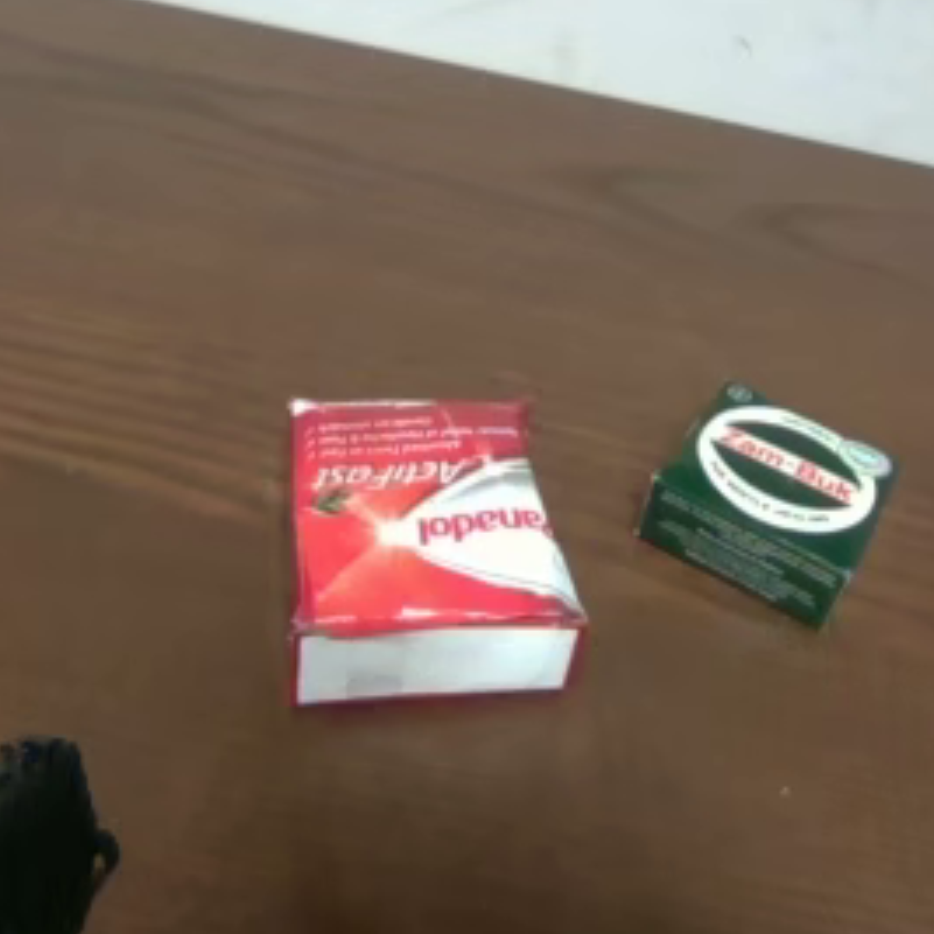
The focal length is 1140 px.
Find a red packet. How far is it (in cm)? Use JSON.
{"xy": [439, 613], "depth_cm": 26.7}
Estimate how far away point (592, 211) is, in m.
0.502
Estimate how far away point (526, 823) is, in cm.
26.5
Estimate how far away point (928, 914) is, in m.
0.265
